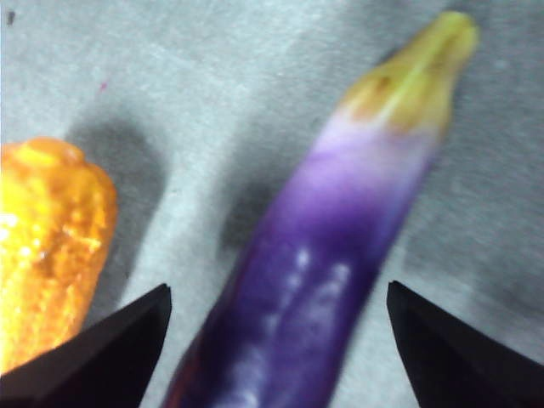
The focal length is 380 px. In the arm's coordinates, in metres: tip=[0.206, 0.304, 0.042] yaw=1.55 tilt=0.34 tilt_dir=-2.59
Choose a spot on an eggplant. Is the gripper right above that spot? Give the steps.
Eggplant: pixel (314, 280)
Spot straight below the gripper: (281, 294)
Offset right in the image ≈ 0.012 m
Offset up in the image ≈ 0.010 m
Image right, in the arm's axes = (cos(yaw), sin(yaw)) = (cos(1.55), sin(1.55)) = (0.021, 1.000)
Image up, in the arm's axes = (-sin(yaw), cos(yaw)) = (-1.000, 0.021)
Move = offset right * image right + offset up * image up = 0.012 * (0.021, 1.000) + 0.010 * (-1.000, 0.021) = (-0.010, 0.012) m
Goal = tip + move = (0.206, 0.304) + (-0.010, 0.012) = (0.196, 0.316) m
Length of the move = sqrt((-0.010)^2 + 0.012^2) = 0.016 m
Lined up (within 0.02 m)? 0.016 < 0.02, so yes
